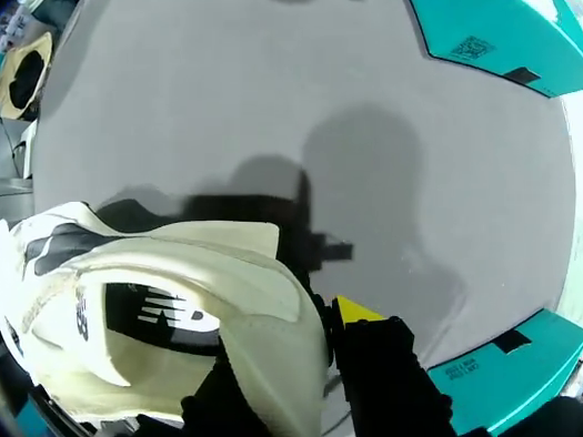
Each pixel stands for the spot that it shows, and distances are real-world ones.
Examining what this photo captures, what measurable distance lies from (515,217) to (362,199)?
226mm

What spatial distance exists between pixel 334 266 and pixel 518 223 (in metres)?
0.260

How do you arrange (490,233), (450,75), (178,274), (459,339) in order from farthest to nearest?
(459,339), (490,233), (450,75), (178,274)

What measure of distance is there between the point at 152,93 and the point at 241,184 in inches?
5.86

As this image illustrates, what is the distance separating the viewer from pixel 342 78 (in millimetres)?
190

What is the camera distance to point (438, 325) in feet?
0.733

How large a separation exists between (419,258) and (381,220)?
0.201 feet

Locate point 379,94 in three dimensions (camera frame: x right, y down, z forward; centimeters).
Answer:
(8.1, -11.9, 19.1)

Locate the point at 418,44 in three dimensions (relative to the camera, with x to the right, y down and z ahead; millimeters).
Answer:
(134, -194, 179)

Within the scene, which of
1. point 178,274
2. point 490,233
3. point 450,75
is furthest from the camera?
point 490,233

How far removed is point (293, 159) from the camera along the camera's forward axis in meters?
0.203

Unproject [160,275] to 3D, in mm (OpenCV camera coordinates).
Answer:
(-48, 21, 75)

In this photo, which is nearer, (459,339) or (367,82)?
(367,82)

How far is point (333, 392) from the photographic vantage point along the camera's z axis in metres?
0.239

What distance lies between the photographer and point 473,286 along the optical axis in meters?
0.216

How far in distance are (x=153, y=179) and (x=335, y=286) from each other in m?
0.211

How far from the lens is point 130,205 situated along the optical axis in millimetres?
213

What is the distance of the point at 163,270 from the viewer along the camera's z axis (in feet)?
0.248

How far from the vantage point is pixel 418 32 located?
176 mm

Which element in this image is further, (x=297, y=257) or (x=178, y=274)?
(x=297, y=257)

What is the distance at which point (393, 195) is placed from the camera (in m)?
0.204

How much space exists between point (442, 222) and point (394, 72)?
16.3 cm
